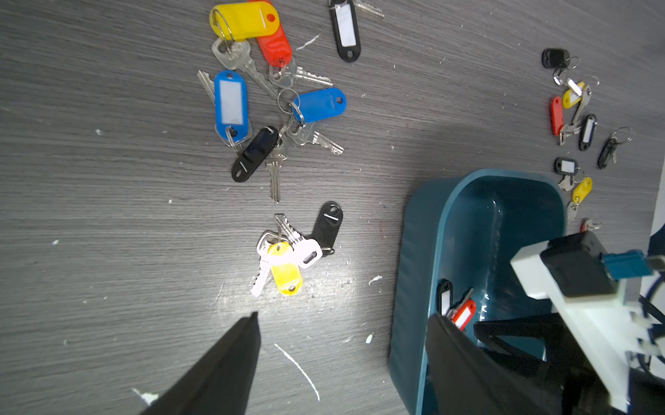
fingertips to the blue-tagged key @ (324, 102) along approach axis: 15.0 cm
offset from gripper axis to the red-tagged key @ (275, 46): left: 4.8 cm and up: 10.7 cm
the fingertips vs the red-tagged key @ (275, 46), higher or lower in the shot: lower
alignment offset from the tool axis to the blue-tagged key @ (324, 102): left: 1.1 cm and up: 6.8 cm
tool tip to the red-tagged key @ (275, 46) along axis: 14.8 cm
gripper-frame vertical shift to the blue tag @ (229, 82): up: 8.3 cm
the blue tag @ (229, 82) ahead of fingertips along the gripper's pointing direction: 13.0 cm
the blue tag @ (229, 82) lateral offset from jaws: left: 8.0 cm
